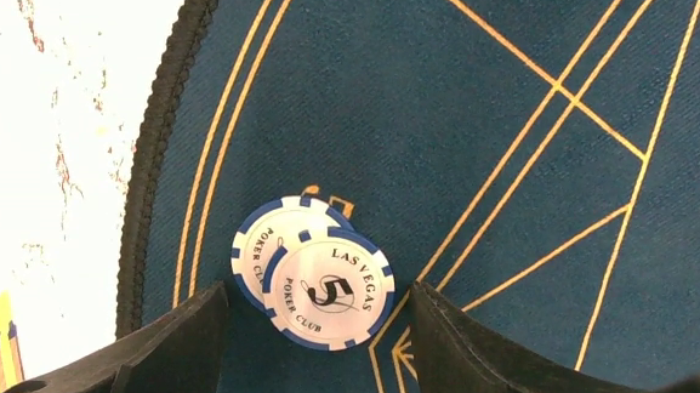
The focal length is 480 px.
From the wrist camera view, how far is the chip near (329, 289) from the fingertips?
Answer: 0.7 cm.
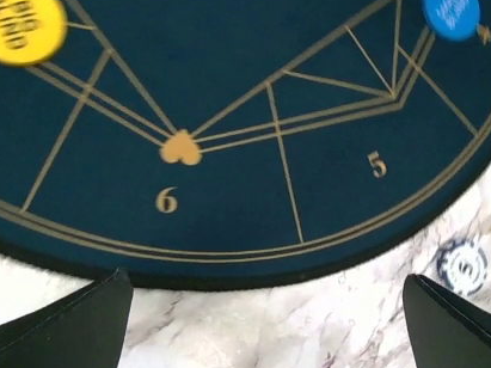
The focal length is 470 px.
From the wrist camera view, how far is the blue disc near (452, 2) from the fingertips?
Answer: 31.3 cm.
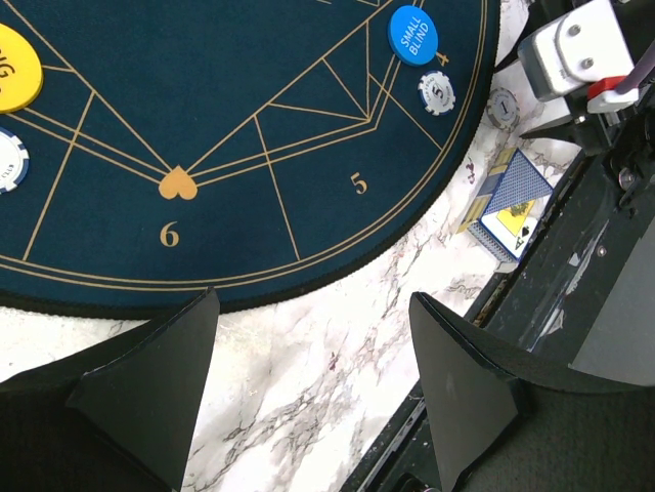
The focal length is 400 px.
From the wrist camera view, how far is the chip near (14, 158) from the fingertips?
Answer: 20.1 cm.
